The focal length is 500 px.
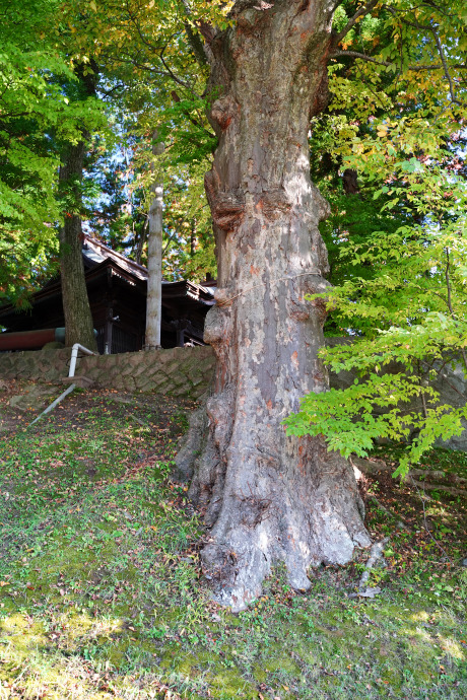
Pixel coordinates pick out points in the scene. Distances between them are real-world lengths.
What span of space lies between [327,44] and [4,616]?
6053 millimetres

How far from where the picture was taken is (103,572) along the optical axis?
3.78m

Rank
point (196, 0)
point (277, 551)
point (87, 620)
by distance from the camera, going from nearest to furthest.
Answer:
point (87, 620) < point (277, 551) < point (196, 0)

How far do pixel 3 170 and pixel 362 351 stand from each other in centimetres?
583

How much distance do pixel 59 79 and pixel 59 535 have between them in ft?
27.0

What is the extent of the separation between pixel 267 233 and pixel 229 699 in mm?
3839

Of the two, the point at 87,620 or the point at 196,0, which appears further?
the point at 196,0

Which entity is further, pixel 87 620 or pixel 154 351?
pixel 154 351

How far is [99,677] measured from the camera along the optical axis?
9.62 feet

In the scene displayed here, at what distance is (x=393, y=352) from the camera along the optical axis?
3803 millimetres

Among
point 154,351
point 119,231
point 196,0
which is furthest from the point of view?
point 119,231

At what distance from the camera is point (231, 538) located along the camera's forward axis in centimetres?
408

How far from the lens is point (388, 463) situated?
19.9ft

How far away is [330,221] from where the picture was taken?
7.61 m

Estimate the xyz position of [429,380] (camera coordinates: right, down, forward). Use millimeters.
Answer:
(2728, 430, 6906)

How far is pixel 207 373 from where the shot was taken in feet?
26.7

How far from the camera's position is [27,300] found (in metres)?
9.84

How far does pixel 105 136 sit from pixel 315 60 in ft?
10.2

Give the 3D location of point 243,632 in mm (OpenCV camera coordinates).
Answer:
(68, 1993, 3506)

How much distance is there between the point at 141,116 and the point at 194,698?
33.3ft

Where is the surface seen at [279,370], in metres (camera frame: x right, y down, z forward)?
(0.43, 0.19, 4.64)

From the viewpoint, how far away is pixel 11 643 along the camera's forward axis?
119 inches

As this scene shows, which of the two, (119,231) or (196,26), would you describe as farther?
(119,231)
